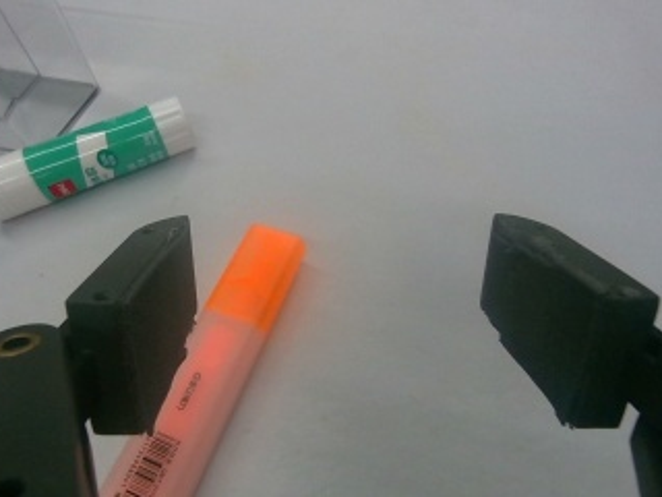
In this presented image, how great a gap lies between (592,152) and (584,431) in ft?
0.428

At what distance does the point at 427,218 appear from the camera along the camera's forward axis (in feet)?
0.638

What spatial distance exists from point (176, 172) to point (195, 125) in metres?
0.034

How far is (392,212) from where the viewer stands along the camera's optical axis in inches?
7.73

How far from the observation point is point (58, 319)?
0.554 ft

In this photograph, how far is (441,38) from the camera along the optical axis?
0.267m

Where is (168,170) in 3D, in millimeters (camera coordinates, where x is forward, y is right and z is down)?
(212, -78, -37)

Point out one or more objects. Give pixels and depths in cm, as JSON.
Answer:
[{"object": "orange highlighter", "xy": [216, 351], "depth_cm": 14.5}, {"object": "green-and-white glue stick", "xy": [77, 156], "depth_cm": 18.8}]

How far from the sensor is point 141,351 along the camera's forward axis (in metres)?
0.071

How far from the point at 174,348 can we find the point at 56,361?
0.087 ft

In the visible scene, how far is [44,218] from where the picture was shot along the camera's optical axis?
0.197 metres

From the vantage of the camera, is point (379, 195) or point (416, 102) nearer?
point (379, 195)

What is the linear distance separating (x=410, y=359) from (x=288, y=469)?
0.180 ft

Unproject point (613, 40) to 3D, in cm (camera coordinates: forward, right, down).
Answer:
(26.3, 16.0, -11.8)

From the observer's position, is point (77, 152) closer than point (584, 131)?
Yes

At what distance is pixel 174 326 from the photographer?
86 millimetres

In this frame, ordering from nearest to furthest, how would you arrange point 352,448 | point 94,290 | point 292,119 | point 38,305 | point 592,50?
1. point 94,290
2. point 352,448
3. point 38,305
4. point 292,119
5. point 592,50

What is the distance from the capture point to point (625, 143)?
0.714 feet
